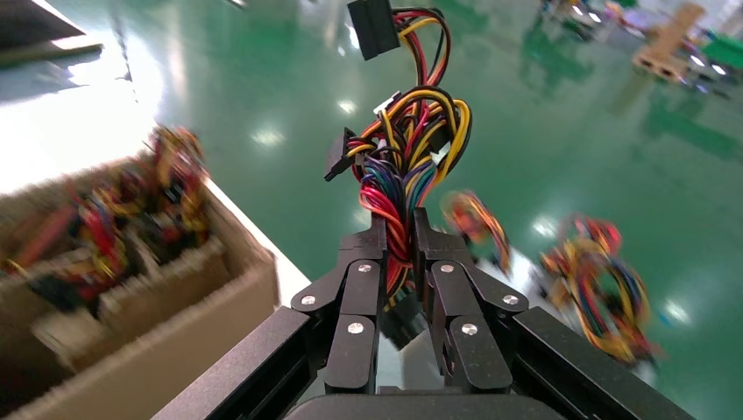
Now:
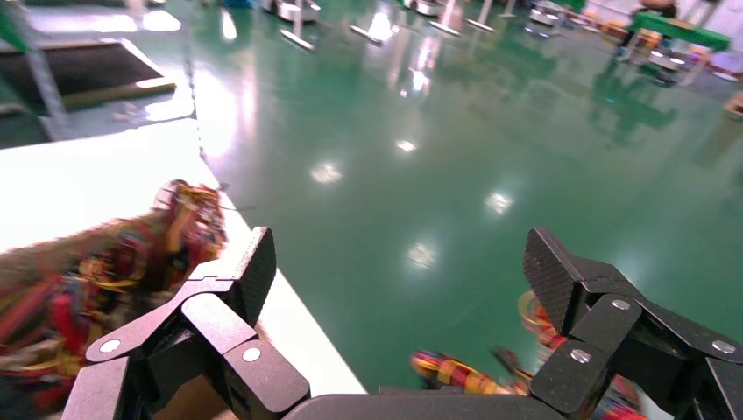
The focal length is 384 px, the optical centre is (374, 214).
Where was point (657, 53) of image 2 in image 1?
[578, 9]
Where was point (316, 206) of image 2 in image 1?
[265, 165]
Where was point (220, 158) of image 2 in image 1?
[160, 122]
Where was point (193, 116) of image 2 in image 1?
[127, 78]
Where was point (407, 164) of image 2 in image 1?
[350, 121]
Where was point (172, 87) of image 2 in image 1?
[99, 47]
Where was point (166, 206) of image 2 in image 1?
[152, 150]
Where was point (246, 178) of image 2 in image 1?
hidden
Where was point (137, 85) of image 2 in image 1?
[59, 45]
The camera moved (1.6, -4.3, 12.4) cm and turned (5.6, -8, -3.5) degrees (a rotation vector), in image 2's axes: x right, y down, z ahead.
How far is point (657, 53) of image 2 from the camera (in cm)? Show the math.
Match in image 1: (578, 9)
Lens distortion: small
Corrected for the turn = (578, 9) rotated by (-5.6, 8, 3.5) degrees = (653, 54)
Shift in x = 653 - 657 = -4 px, too small to triangulate
Depth by eye: about 520.5 cm
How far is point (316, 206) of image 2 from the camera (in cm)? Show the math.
Match in image 1: (265, 165)
Lens distortion: small
Corrected for the turn = (265, 165) rotated by (-5.6, 8, 3.5) degrees = (324, 199)
Shift in x = 324 - 316 = 8 px, too small to triangulate
Depth by eye: about 188.6 cm
